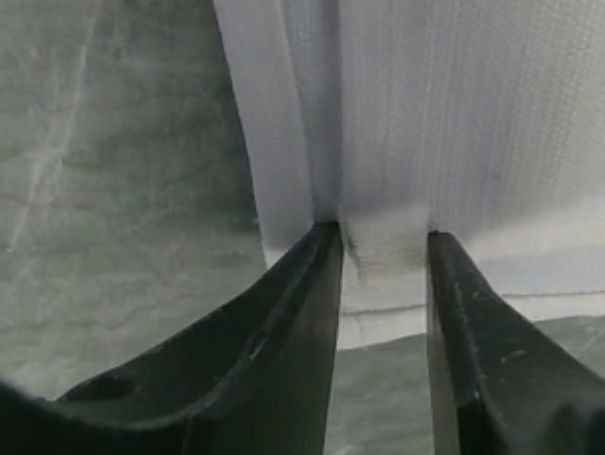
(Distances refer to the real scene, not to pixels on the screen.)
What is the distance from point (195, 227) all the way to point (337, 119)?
0.119 ft

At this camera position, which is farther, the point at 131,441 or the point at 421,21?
the point at 421,21

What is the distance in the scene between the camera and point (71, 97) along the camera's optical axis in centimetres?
12.3

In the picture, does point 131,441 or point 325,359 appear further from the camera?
point 325,359

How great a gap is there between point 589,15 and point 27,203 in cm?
9.8

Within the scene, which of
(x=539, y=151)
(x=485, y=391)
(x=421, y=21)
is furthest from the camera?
(x=539, y=151)

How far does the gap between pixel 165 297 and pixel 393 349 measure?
5.7 cm

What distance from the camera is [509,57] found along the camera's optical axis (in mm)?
120

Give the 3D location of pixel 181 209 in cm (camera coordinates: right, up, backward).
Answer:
(-2.1, 0.3, -14.4)

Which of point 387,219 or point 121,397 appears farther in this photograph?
point 387,219

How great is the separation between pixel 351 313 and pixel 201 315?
0.104ft

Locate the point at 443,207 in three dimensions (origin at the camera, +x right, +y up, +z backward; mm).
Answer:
(27, 4, -147)

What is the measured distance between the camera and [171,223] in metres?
0.147

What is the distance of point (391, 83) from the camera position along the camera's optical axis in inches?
4.84

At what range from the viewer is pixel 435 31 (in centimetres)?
11.5

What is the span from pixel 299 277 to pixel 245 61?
1.31 inches

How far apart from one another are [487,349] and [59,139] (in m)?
0.078

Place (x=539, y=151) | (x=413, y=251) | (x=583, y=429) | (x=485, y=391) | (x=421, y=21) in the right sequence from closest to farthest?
(x=583, y=429), (x=485, y=391), (x=421, y=21), (x=539, y=151), (x=413, y=251)

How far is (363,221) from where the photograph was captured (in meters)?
0.149

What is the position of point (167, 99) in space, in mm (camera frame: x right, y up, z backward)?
(-21, 20, -124)

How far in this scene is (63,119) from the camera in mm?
126

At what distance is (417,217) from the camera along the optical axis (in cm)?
14.9

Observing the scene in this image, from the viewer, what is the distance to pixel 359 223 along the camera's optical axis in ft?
0.490
